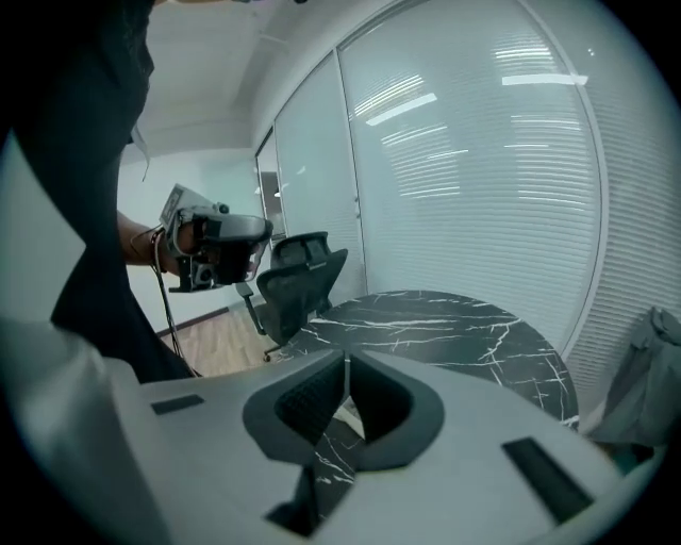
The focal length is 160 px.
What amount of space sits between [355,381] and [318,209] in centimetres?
118.5

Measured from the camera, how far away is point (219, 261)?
0.19 meters

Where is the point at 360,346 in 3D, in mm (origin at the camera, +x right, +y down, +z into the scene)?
(47, 212, 417)

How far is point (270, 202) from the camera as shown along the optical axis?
2.15 metres

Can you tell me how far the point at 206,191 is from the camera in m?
1.72

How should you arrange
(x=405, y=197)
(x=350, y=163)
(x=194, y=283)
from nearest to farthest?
(x=194, y=283) < (x=405, y=197) < (x=350, y=163)

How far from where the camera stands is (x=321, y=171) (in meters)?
1.00

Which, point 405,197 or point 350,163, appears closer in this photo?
point 405,197

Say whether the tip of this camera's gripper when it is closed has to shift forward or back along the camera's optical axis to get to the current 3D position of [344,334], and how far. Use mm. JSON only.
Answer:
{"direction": "forward", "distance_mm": 364}

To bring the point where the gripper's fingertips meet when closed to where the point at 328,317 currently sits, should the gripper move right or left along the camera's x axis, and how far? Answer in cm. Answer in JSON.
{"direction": "left", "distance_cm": 4.7}

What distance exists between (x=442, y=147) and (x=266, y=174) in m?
2.32

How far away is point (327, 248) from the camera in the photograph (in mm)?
786

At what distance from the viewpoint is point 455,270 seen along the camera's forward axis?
0.59m

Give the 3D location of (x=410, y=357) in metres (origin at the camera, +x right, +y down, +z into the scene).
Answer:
(0.168, 0.219, 0.355)

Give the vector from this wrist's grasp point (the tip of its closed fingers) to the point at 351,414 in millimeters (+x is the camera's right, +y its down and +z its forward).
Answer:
(22, 200, 117)

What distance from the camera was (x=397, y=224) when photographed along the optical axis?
0.73 meters

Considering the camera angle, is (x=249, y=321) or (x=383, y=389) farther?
(x=249, y=321)

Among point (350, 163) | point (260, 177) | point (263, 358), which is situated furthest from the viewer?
point (260, 177)

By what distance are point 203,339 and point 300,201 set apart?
1.69 metres

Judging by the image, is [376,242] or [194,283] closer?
[194,283]

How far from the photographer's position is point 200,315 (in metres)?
1.50

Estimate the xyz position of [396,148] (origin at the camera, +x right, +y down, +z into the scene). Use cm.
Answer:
(24.2, -55.2, 60.8)

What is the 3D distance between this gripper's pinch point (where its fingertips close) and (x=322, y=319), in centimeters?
47.2

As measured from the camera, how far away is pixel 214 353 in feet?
3.65

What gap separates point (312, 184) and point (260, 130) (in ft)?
5.29

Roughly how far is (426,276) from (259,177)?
2.64 m

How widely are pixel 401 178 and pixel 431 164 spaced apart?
0.479 ft
